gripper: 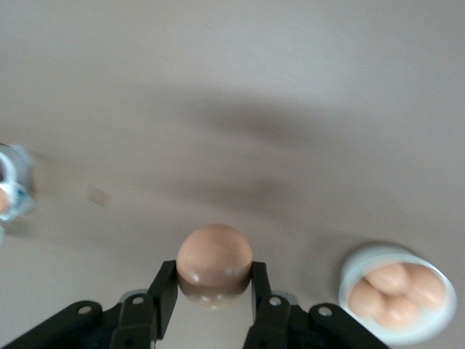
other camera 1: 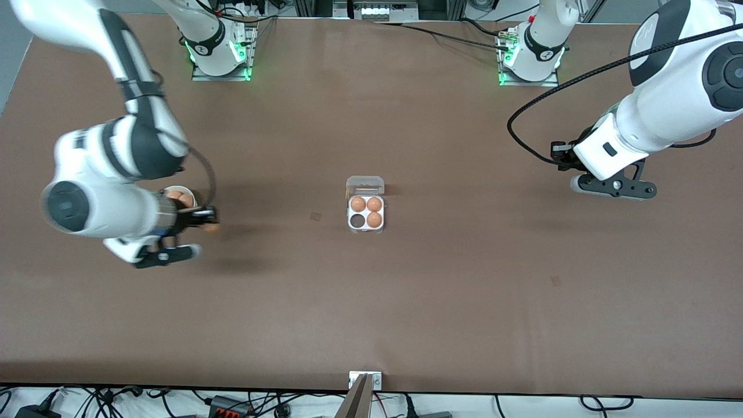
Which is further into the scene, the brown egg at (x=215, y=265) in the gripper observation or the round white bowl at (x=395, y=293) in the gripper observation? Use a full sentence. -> Measured from the camera, the farther of the brown egg at (x=215, y=265) in the gripper observation and the round white bowl at (x=395, y=293) in the gripper observation is the round white bowl.
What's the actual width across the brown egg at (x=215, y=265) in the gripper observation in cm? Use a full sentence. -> To fit around the brown egg at (x=215, y=265) in the gripper observation, the fingers should spread 3.9 centimeters.
